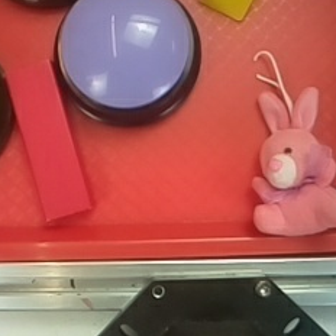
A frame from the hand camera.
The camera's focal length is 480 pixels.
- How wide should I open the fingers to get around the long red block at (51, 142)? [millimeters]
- 28 mm
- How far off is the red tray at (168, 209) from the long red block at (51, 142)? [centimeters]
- 8.0 cm
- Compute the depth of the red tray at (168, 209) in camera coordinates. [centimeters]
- 28.9 cm
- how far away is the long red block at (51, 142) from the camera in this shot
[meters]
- 0.279 m
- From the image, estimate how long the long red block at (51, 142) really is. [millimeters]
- 92 mm
